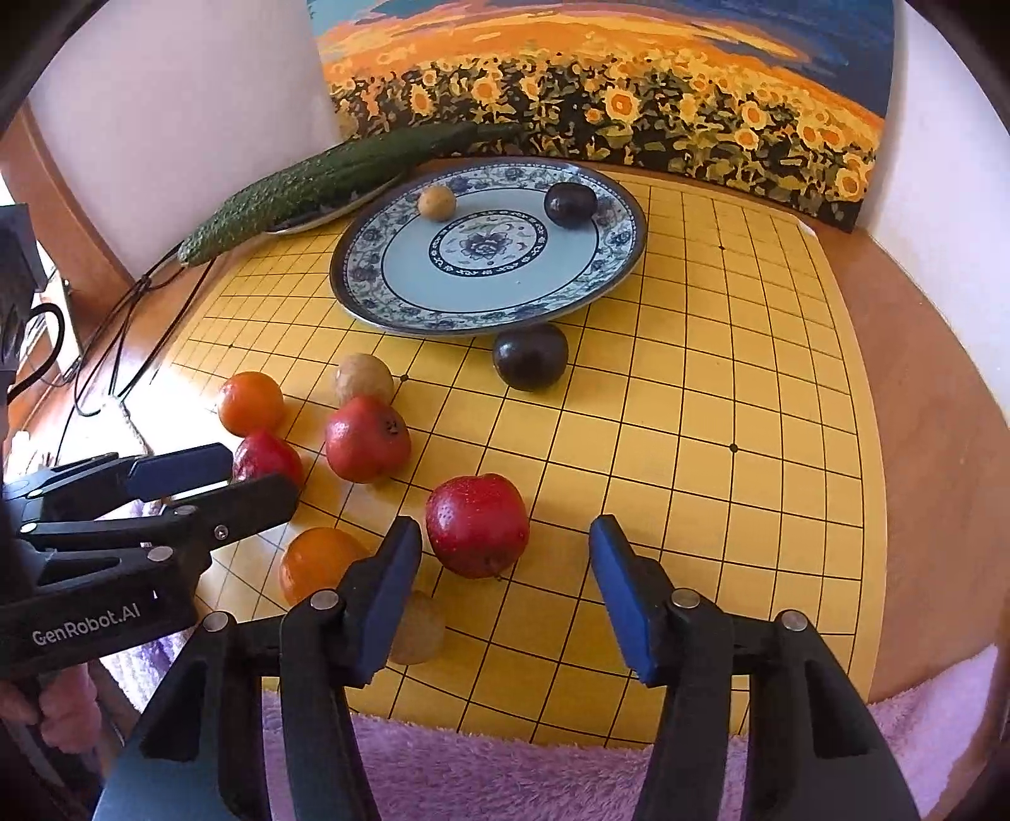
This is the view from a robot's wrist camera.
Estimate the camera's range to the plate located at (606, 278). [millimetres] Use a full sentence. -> The estimated depth of the plate located at (606, 278) from the camera is 162 mm.
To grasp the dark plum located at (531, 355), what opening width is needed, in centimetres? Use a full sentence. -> In reality, the dark plum located at (531, 355) is 2.9 cm wide.
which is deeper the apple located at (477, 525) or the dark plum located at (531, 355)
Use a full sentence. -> Between the apple located at (477, 525) and the dark plum located at (531, 355), the object deeper in the scene is the dark plum.
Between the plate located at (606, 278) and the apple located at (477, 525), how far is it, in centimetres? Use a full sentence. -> From the apple located at (477, 525) to the plate located at (606, 278) it is 12.2 cm.
